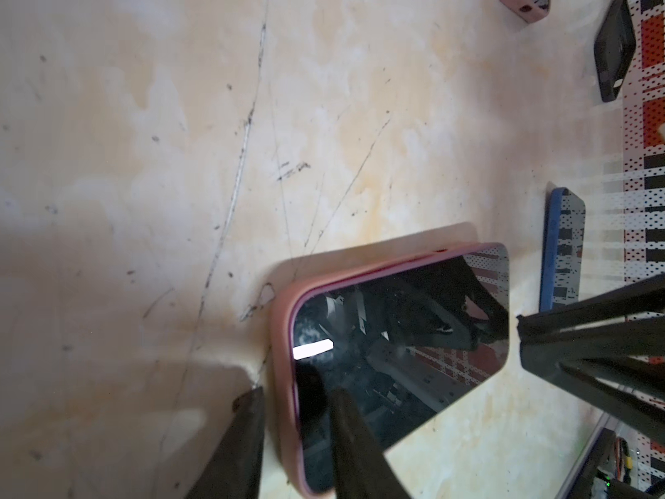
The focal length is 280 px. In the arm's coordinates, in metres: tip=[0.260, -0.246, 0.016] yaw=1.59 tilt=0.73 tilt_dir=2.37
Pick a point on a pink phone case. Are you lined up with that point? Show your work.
Pink phone case: at (283, 342)
Going straight down, the gripper lands at: (293, 408)
Error right in the image ≈ -0.004 m
Error up in the image ≈ 0.021 m
Image right, in the arm's axes = (cos(yaw), sin(yaw)) = (cos(1.59), sin(1.59)) = (-0.019, 1.000)
Image up, in the arm's axes = (-sin(yaw), cos(yaw)) = (-1.000, -0.019)
Move = error right · image right + error up · image up = -0.004 · (-0.019, 1.000) + 0.021 · (-1.000, -0.019) = (-0.021, -0.004) m
Target = tip + move = (0.260, -0.246) + (-0.021, -0.004) = (0.239, -0.250) m
Length of the move = √((-0.021)² + (-0.004)²) = 0.021 m
Lined up (within 0.02 m)? 0.021 ≥ 0.02, so no
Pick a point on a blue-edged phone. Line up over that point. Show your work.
Blue-edged phone: at (563, 250)
Going straight down, the gripper lands at: (293, 408)
Error right in the image ≈ 0.277 m
Error up in the image ≈ 0.051 m
Image right, in the arm's axes = (cos(yaw), sin(yaw)) = (cos(1.59), sin(1.59)) = (-0.019, 1.000)
Image up, in the arm's axes = (-sin(yaw), cos(yaw)) = (-1.000, -0.019)
Move = error right · image right + error up · image up = 0.277 · (-0.019, 1.000) + 0.051 · (-1.000, -0.019) = (-0.056, 0.276) m
Target = tip + move = (0.260, -0.246) + (-0.056, 0.276) = (0.204, 0.030) m
Length of the move = √((-0.056)² + 0.276²) = 0.282 m
Lined up already (within 0.02 m)? 0.282 ≥ 0.02, so no
